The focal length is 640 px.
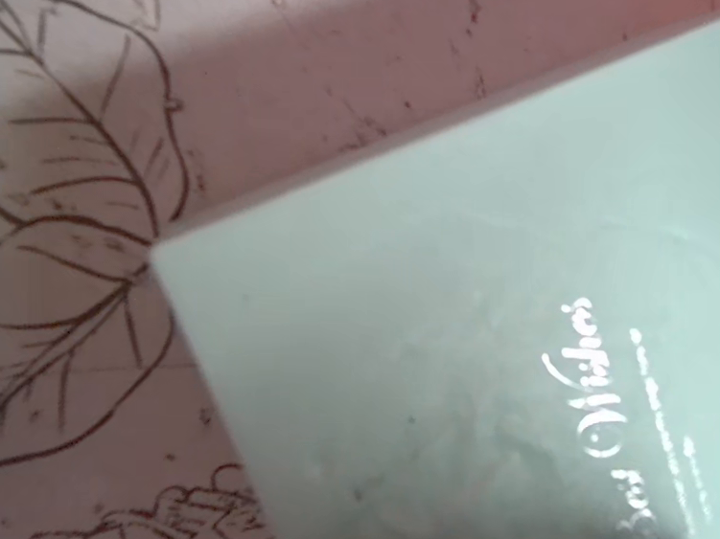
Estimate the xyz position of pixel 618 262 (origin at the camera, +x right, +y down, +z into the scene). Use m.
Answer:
(0.035, -0.001, 0.081)

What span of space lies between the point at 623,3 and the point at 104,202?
0.096 m

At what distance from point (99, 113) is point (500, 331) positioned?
65 millimetres

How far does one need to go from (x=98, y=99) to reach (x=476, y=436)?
2.76 inches

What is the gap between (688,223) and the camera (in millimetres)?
83

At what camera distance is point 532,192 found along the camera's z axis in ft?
0.257

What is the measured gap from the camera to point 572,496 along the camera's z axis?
83 mm

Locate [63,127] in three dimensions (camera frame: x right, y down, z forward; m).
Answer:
(-0.040, -0.019, 0.103)

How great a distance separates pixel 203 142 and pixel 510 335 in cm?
5.6

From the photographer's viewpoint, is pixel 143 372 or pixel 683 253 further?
pixel 143 372

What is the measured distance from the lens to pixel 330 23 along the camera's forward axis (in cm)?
10.7

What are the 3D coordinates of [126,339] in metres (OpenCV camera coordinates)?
(-0.033, 0.009, 0.107)

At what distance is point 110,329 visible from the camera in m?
0.107

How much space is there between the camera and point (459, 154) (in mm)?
76

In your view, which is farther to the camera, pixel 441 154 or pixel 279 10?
pixel 279 10

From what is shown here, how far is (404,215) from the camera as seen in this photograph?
2.98 inches

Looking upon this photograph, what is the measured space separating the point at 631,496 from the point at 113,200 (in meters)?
0.085

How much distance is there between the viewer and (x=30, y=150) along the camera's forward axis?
0.102 meters

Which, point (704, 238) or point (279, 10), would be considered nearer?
point (704, 238)

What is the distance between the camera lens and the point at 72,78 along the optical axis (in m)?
0.102
